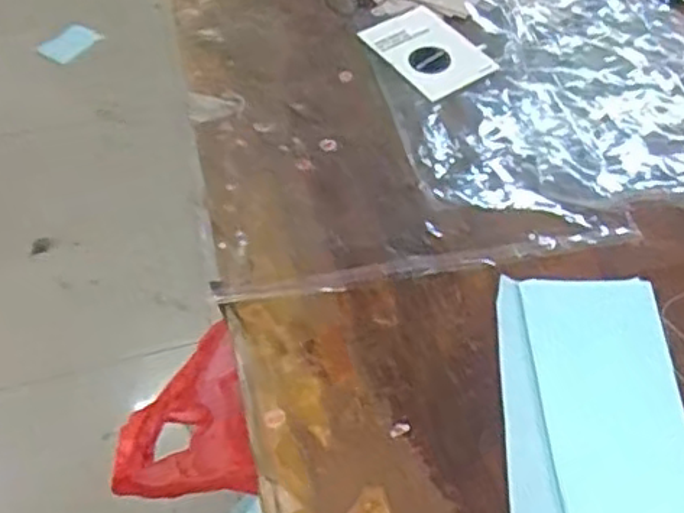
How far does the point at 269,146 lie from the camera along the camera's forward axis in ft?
1.713

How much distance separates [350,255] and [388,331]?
0.056 meters

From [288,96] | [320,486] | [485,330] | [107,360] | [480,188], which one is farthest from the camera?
[107,360]

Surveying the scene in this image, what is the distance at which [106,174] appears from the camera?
5.281 feet

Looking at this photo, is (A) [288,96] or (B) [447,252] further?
(A) [288,96]

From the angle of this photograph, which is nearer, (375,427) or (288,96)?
(375,427)

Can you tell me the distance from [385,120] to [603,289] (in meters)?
0.190

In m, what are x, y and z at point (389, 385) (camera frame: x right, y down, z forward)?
(0.024, 0.065, 0.408)

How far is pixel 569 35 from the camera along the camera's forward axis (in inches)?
22.82

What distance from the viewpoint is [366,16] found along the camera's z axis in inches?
23.96

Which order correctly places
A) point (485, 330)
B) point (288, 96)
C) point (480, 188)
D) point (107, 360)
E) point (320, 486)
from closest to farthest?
point (320, 486), point (485, 330), point (480, 188), point (288, 96), point (107, 360)

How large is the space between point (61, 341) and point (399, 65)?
40.67 inches

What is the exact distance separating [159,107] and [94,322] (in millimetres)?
450

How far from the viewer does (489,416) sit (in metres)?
0.388

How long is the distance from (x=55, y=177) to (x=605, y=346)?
146.1 cm

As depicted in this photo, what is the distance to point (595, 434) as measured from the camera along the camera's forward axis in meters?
0.381

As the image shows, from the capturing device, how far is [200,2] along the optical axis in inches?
24.95

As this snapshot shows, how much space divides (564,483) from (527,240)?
0.495 feet

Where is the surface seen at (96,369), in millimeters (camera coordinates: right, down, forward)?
(-379, 177, 1333)

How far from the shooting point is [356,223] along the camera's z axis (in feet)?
1.569

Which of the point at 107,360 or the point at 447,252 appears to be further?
the point at 107,360

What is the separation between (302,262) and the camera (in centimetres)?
46.2

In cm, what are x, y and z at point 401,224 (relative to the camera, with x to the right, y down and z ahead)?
(3.5, -1.9, 47.6)
